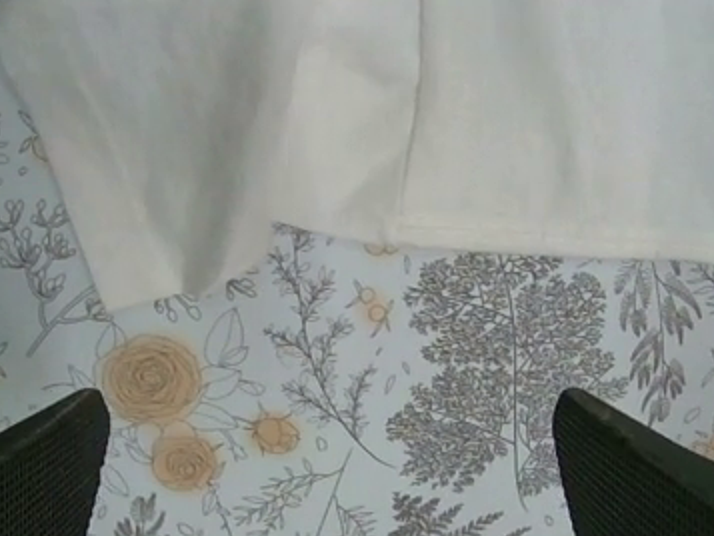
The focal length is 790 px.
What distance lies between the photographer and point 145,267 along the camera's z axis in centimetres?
29.1

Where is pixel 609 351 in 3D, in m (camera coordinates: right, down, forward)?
(0.108, 0.036, 0.339)

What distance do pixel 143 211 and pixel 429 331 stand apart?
122 millimetres

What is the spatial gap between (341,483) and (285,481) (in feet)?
0.08

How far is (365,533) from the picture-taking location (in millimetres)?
353

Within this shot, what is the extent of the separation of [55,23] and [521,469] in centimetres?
26.2

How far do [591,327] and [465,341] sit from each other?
0.06 meters

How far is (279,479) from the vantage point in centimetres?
33.5

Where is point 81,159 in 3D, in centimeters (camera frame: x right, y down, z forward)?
(-9.6, -3.8, 27.3)

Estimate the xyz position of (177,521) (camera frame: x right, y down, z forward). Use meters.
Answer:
(-0.078, 0.110, 0.333)

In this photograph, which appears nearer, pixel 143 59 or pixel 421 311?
pixel 143 59

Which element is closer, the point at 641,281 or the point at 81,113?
the point at 81,113

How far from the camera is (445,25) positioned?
27.9cm

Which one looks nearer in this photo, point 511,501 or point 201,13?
point 201,13

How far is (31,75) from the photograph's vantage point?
0.26m

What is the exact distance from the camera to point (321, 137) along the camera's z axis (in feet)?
0.94

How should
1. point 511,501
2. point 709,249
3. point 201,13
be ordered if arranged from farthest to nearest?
point 511,501 → point 709,249 → point 201,13

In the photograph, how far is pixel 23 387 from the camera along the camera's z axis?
0.30 meters

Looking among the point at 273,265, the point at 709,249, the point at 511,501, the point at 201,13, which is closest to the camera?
the point at 201,13

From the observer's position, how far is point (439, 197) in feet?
0.99

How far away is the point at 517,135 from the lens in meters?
0.30

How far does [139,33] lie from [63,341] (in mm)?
118

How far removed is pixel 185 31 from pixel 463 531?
24.8cm
